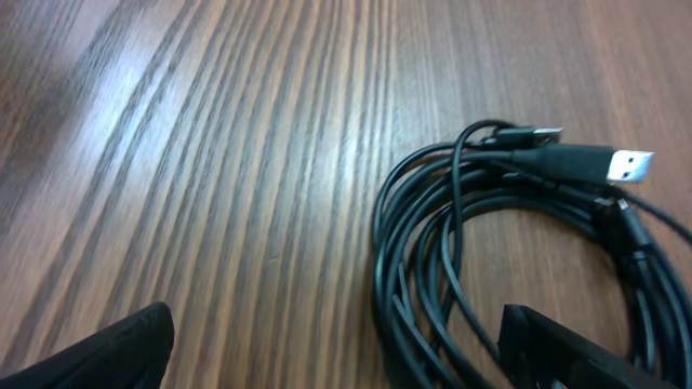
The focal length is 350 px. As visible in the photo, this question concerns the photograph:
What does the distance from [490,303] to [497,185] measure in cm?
5.0

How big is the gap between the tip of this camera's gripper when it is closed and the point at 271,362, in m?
0.04

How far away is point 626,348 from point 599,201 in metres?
0.06

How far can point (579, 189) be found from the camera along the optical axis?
15.0 cm

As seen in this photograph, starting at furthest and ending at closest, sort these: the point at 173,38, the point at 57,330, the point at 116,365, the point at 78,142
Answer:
the point at 173,38 → the point at 78,142 → the point at 57,330 → the point at 116,365

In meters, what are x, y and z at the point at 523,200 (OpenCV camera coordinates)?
(0.080, 0.003, 0.154)

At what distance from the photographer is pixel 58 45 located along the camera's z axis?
153 mm

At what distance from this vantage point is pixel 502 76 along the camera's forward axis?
187 millimetres

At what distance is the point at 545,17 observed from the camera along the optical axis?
0.690 feet

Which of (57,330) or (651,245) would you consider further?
(651,245)

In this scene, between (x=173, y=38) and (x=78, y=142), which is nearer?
(x=78, y=142)

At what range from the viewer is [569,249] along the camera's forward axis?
0.507 ft

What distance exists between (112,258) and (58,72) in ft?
0.29

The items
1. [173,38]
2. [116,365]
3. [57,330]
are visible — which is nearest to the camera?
[116,365]

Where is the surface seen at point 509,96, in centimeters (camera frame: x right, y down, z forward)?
(8.7, -5.0, 18.2)

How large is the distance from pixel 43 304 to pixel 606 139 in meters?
0.26

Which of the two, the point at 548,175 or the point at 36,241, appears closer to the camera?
the point at 36,241

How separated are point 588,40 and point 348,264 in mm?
202

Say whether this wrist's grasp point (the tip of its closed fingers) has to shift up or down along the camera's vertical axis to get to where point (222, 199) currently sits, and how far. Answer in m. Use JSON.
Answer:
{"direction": "up", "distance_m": 0.033}

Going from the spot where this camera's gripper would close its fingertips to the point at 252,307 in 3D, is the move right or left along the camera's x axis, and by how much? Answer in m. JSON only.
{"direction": "left", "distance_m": 0.032}

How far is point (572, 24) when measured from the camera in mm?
212

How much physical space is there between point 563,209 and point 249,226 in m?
0.14

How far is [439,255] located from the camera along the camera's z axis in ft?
0.46

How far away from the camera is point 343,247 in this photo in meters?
0.14

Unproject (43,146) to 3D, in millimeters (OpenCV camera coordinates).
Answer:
(-117, -18, 136)

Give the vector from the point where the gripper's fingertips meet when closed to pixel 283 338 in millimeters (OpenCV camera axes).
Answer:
(-21, 17, 29)

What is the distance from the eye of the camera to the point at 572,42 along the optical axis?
206 millimetres
